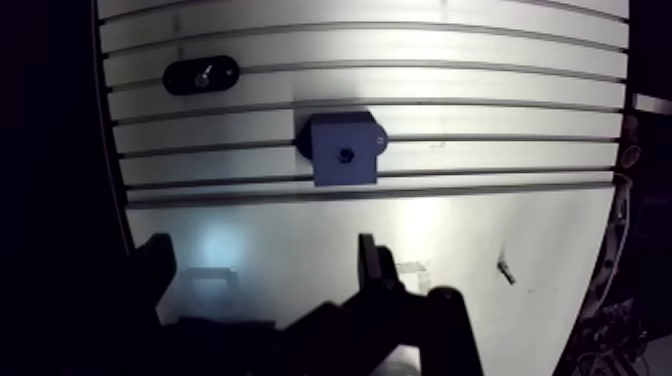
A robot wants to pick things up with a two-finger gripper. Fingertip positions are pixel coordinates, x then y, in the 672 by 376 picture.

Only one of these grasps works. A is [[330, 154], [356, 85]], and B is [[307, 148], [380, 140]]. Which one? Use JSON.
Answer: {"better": "B", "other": "finger_hits_object"}

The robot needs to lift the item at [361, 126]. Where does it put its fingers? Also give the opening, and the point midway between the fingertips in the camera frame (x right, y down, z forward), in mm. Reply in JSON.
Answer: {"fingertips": [[306, 148], [380, 146]], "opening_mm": 90, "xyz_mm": [14, -62, 459]}

